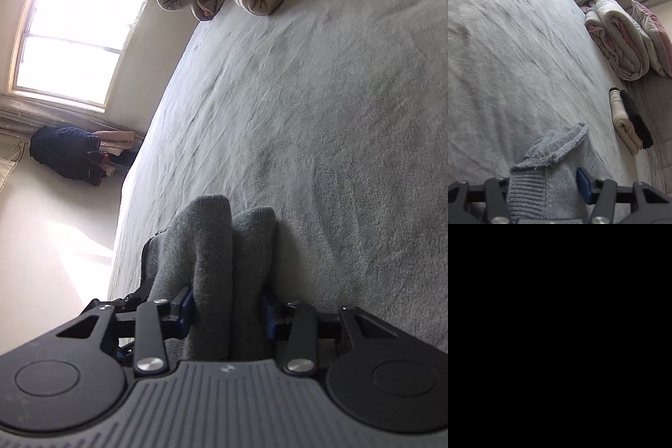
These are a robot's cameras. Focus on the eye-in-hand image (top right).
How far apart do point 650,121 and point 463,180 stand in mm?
1024

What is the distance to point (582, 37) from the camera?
0.65 m

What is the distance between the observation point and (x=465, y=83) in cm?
12.6

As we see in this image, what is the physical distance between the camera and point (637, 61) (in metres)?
0.98

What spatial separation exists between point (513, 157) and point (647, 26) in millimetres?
1187

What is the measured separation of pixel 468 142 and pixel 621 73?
41.96 inches

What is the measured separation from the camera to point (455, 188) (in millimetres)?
76

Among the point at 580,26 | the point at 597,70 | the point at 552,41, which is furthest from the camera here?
the point at 580,26

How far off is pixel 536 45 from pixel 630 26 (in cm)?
81.9

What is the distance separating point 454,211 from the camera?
2.17 inches

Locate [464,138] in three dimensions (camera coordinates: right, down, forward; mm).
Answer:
(-66, 17, 105)

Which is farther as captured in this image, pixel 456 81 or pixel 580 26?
pixel 580 26

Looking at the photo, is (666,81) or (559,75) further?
(666,81)

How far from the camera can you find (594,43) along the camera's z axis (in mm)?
825

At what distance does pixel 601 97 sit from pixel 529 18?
0.966ft

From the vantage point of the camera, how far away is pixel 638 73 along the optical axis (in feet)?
3.37

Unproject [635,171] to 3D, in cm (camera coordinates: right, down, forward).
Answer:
(27.0, 20.2, 53.9)

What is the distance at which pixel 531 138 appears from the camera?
16.8 centimetres

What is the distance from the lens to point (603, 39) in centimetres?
90.5

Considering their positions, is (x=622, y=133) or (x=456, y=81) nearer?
(x=456, y=81)

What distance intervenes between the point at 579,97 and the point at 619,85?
0.67 m

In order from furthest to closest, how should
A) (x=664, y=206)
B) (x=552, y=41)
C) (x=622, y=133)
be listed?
(x=622, y=133) > (x=552, y=41) > (x=664, y=206)

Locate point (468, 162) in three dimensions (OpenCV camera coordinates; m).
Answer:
(-0.061, 0.033, 0.099)
